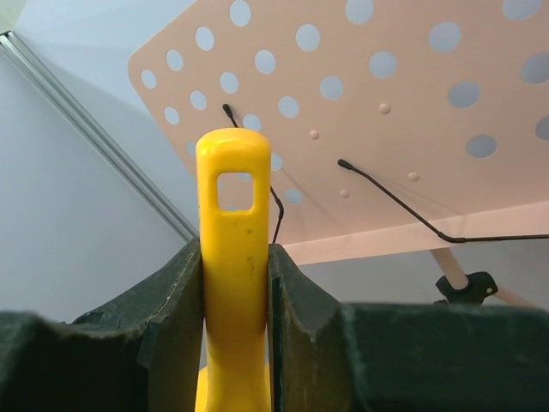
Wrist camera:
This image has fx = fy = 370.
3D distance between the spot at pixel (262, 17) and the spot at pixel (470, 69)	157 mm
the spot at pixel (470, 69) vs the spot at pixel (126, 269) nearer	the spot at pixel (470, 69)
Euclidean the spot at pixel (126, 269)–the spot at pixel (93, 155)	260 mm
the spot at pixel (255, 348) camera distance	130 mm
